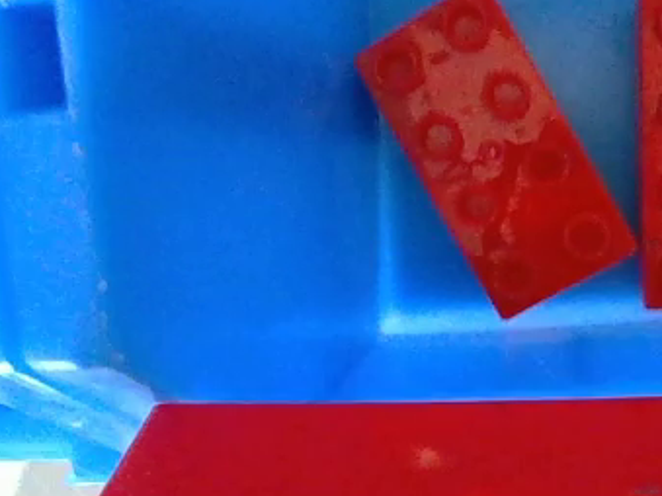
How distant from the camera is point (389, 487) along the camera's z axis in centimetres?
6.9

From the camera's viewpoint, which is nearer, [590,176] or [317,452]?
[317,452]

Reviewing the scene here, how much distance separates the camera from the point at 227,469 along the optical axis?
7.5 cm

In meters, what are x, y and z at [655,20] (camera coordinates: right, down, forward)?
(0.067, -0.047, 0.152)

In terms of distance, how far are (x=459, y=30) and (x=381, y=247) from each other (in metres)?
0.05

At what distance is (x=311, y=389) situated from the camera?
0.16m

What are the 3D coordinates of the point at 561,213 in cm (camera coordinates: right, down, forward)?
(4.9, -0.7, 15.8)

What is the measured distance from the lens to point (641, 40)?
0.15 meters

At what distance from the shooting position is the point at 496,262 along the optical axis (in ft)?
0.54

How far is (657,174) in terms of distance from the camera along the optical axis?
15.4 cm

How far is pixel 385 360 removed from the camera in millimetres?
181

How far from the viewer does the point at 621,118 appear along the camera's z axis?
16.5 centimetres

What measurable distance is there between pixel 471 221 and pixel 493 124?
0.02 metres

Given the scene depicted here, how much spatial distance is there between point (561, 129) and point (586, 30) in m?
0.03

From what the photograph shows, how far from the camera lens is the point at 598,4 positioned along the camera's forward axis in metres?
0.16

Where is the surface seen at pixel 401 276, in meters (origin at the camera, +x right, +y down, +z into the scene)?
(0.017, 0.007, 0.186)

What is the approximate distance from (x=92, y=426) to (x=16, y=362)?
0.075 feet

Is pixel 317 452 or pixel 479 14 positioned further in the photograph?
pixel 479 14

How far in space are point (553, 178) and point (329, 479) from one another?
10.5cm

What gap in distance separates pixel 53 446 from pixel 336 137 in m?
0.10
